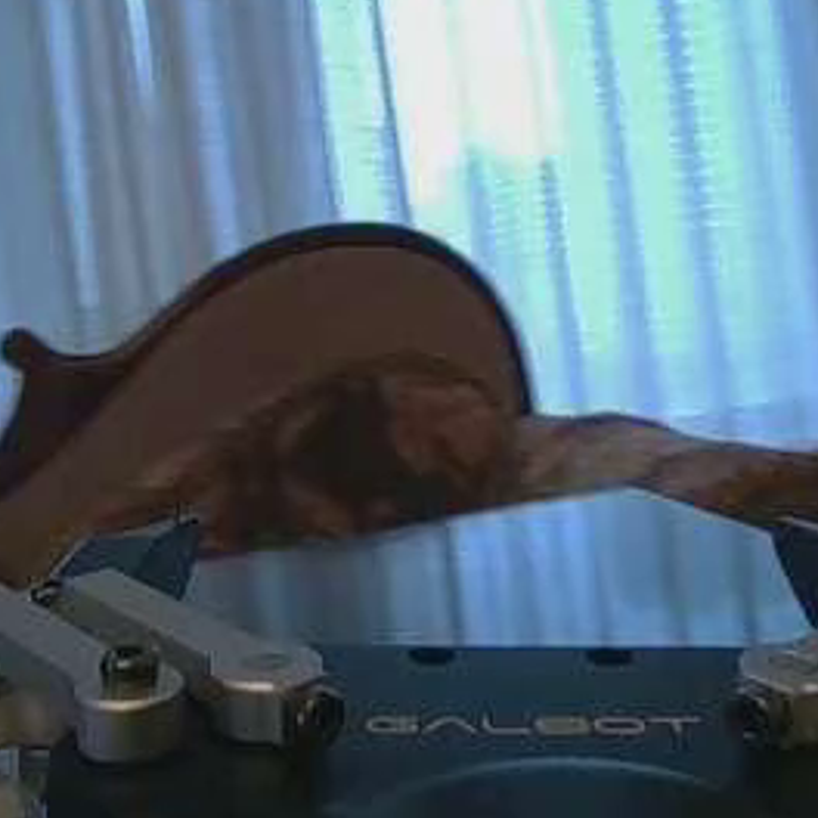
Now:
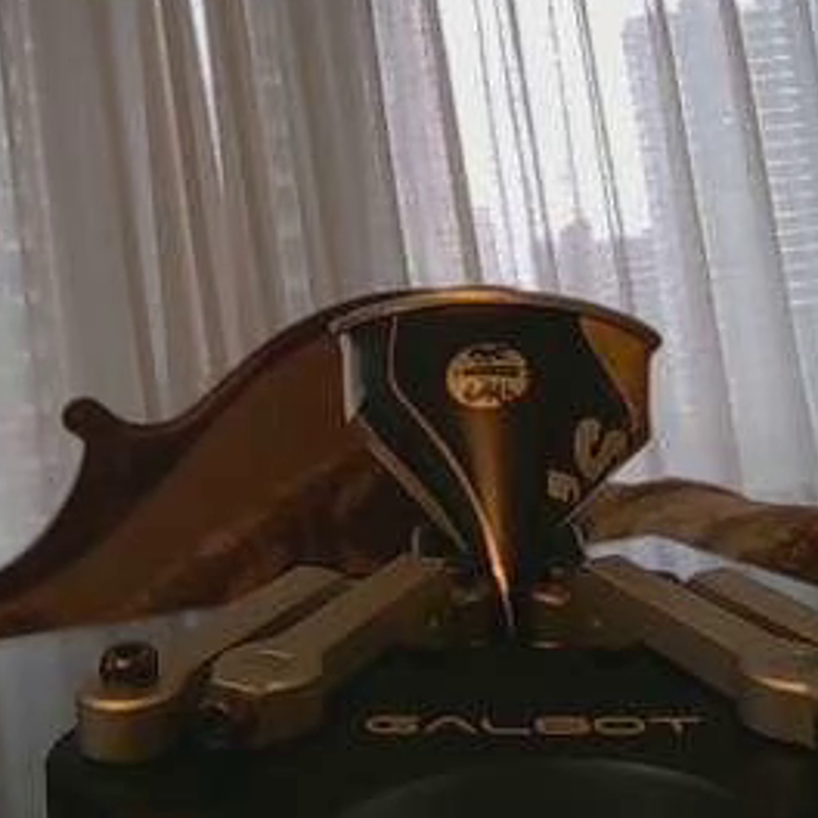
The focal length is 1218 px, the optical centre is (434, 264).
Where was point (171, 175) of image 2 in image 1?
[97, 96]
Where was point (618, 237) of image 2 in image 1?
[544, 162]
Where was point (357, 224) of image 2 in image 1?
[287, 149]
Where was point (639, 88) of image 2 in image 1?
[569, 18]
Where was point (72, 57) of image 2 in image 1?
out of view
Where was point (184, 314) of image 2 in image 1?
[111, 238]
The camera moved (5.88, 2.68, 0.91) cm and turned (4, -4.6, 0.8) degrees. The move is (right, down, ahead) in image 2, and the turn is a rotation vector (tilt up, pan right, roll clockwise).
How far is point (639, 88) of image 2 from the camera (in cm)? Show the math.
Match in image 1: (569, 18)
Lens distortion: small
With the camera's turn undone = (569, 18) rotated by (-4, 4.6, -0.8) degrees = (664, 101)
Shift in x = 664 - 639 = 25 px
Pixels from centre = 664 - 434 = 230 px
Depth = (focal length * move right - pixels from centre * move ahead) / shift = (1218 * 5.88 - 230 * 0.91) / 25 = (7161.84 - 209.3) / 25 = 6952.54 / 25 = 278.1 cm
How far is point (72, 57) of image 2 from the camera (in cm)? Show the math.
Match in image 1: out of view, so can't triangulate
Estimated depth ~ 256.7 cm
